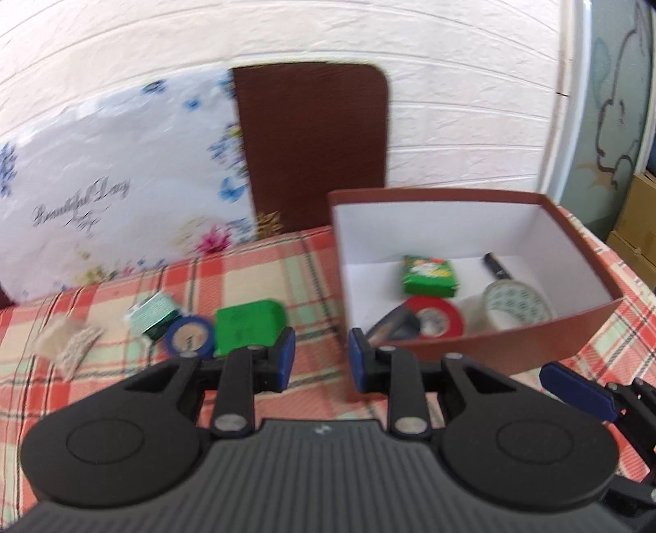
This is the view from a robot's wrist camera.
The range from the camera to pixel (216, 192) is 369 mm.
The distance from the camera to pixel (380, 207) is 314 mm.
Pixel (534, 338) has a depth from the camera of 197 mm.
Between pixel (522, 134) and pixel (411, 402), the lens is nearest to pixel (411, 402).
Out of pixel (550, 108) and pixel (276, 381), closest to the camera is pixel (276, 381).
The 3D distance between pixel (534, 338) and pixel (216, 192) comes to 382 mm.
